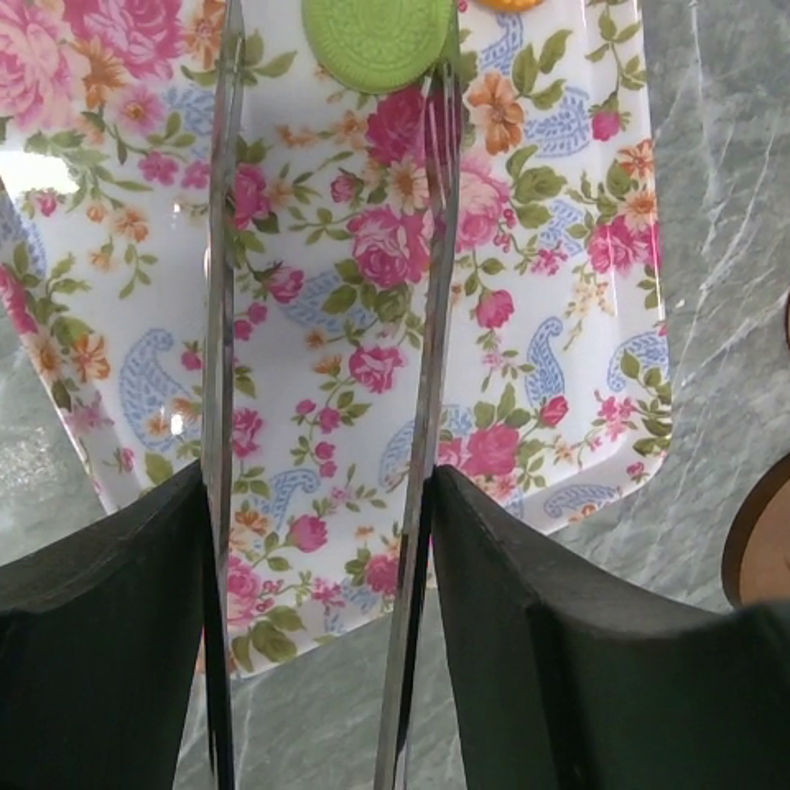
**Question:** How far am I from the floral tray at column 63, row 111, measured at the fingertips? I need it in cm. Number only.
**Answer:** 12

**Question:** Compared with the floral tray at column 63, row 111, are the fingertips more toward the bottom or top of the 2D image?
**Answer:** bottom

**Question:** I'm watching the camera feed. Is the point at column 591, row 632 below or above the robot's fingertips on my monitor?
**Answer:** below

